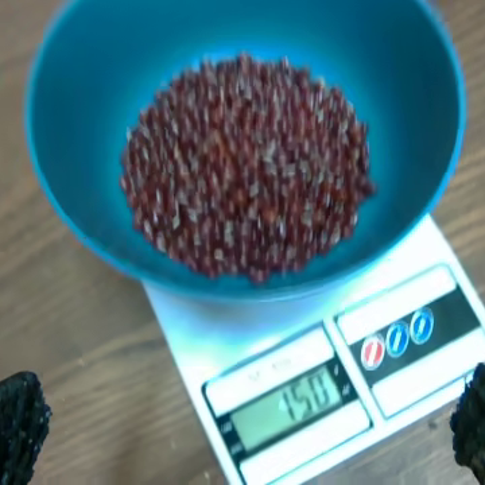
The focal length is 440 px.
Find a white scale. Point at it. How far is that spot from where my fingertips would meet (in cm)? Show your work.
Where the fingertips would meet: pixel (255, 399), depth ≈ 9.5 cm
White scale: pixel (317, 371), depth ≈ 21.5 cm
Forward = object depth - fingertip depth = 21.5 - 9.5 = 12.0 cm
Right of the fingertips ≈ 2.9 cm
Down from the fingertips ≈ 2.9 cm
Distance = √(forward² + right² + down²) = √(12.0² + 2.9² + 2.9²) = 12.7 cm
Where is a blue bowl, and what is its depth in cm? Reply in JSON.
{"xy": [371, 45], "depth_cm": 20.6}
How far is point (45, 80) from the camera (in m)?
0.172
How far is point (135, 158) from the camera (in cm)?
21.7
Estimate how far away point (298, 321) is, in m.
0.219
